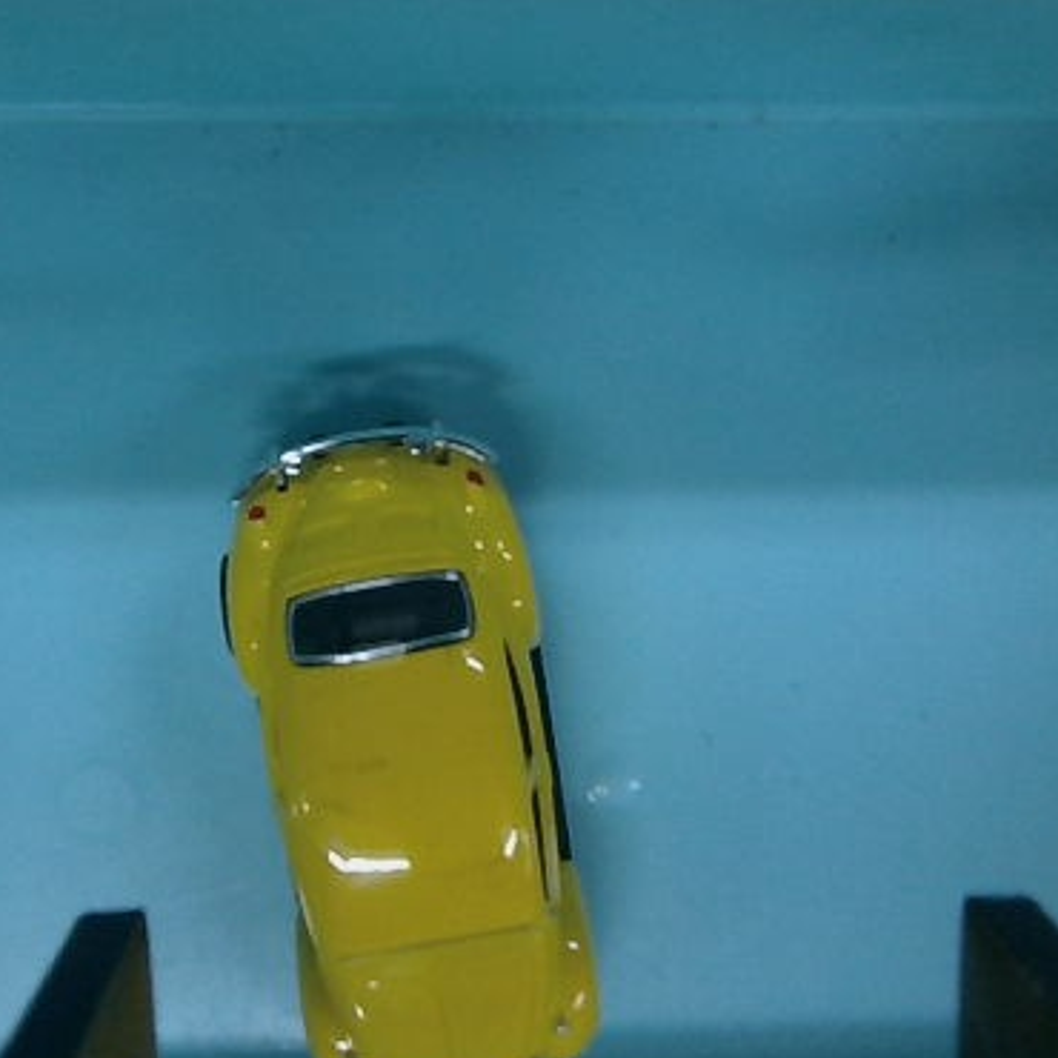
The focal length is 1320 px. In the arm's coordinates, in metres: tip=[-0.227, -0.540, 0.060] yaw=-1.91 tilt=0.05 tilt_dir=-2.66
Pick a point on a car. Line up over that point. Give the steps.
Car: pixel (376, 570)
Going straight down, the gripper lands at: (526, 836)
Gap right in the image ≈ -0.020 m
Gap up in the image ≈ 0.039 m
Image right, in the arm's axes = (cos(yaw), sin(yaw)) = (cos(-1.91), sin(-1.91)) = (-0.333, -0.943)
Image up, in the arm's axes = (-sin(yaw), cos(yaw)) = (0.943, -0.333)
Move = gap right * image right + gap up * image up = -0.020 * (-0.333, -0.943) + 0.039 * (0.943, -0.333) = (0.043, 0.006) m
Target = tip + move = (-0.227, -0.540) + (0.043, 0.006) = (-0.184, -0.534) m
Distance to move = sqrt(0.043^2 + 0.006^2) = 0.043 m
Lined up already (within 0.02 m)? 0.043 >= 0.02, so no
